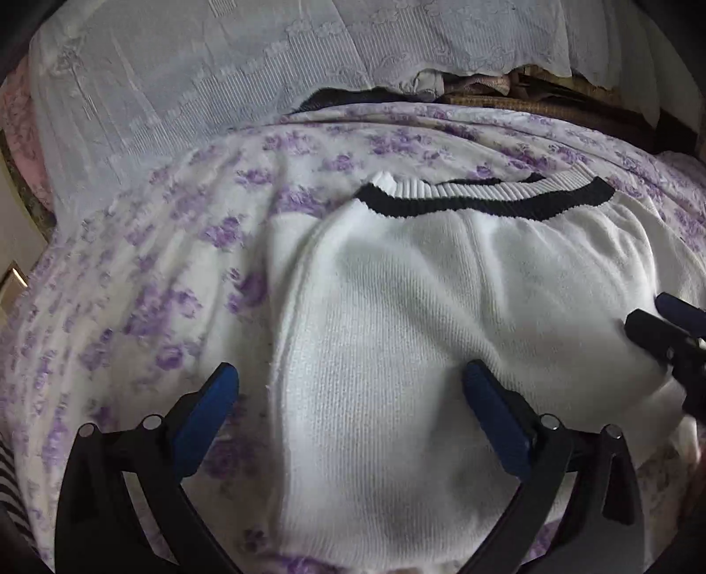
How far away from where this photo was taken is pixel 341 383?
106 mm

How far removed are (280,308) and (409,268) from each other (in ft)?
0.235

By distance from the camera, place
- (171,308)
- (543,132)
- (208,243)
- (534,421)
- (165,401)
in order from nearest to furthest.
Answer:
(534,421)
(165,401)
(171,308)
(208,243)
(543,132)

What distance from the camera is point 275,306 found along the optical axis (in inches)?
5.54

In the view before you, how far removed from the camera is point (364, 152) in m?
0.296

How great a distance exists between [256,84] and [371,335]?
59.4 cm

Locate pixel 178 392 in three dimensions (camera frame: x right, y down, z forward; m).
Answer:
(-0.098, 0.058, 0.126)

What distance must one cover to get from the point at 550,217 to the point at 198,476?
0.287 metres

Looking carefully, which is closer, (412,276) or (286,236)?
(412,276)

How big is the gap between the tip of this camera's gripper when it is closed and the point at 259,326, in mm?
61

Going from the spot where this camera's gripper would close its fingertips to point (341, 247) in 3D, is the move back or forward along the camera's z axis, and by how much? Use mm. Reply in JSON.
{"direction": "forward", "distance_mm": 26}

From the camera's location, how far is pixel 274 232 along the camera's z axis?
0.173 m

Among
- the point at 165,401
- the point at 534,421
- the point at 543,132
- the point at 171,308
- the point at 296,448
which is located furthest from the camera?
the point at 543,132

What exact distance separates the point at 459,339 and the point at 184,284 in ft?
0.602

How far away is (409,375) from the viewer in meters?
0.108

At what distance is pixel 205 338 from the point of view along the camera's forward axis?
6.01 inches

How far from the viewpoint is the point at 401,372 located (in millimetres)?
109

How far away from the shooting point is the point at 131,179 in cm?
48.3

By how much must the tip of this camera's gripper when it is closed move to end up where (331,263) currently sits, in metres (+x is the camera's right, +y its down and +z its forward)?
(-0.010, -0.049, 0.015)

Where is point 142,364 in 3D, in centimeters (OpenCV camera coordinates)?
(-13.2, 4.7, 13.2)

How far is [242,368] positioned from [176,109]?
2.145 feet

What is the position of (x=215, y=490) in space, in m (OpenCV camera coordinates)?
(-0.064, 0.095, 0.091)

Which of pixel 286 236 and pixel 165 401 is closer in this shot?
pixel 165 401

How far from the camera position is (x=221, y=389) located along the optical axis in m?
0.094

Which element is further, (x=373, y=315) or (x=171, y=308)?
(x=171, y=308)

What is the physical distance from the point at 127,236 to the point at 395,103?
16.59 inches

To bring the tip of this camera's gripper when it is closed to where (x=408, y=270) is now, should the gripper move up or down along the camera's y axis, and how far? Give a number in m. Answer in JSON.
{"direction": "up", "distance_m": 0.045}
